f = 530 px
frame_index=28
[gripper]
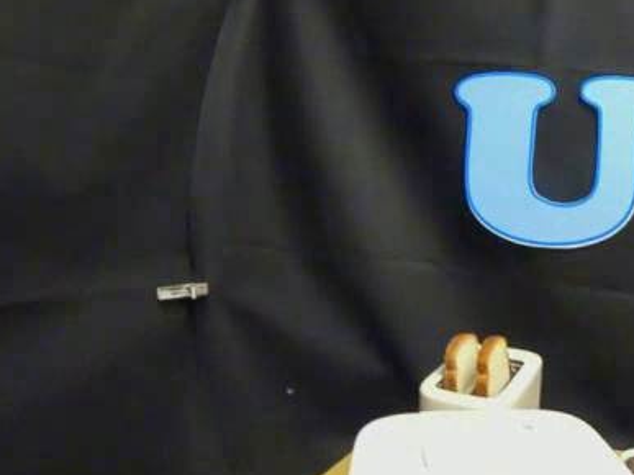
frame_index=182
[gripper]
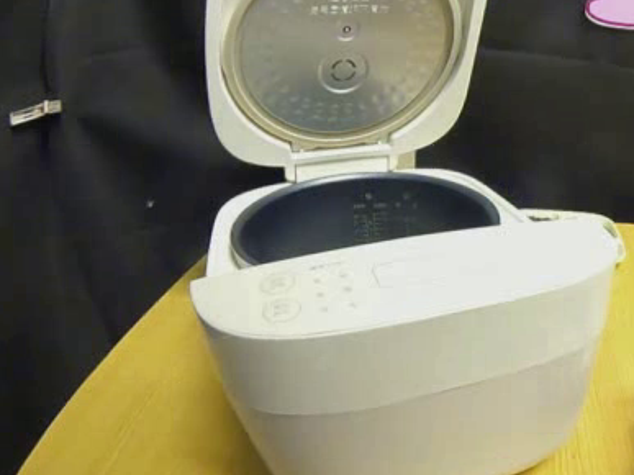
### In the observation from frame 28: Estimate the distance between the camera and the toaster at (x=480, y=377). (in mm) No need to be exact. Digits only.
655

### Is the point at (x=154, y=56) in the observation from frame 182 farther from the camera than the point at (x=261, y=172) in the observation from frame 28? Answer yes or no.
no

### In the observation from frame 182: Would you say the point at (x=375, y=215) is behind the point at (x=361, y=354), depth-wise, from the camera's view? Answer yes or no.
yes

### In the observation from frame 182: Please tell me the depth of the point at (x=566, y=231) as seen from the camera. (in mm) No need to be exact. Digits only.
252

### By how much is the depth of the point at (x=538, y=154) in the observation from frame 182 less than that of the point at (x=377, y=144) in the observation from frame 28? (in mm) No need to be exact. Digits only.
138

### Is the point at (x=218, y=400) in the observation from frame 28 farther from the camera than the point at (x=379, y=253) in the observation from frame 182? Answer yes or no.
yes

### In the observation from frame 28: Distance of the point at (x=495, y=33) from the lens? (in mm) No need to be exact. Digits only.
763

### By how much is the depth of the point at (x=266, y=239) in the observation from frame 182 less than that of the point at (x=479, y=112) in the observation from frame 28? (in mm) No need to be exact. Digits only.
357

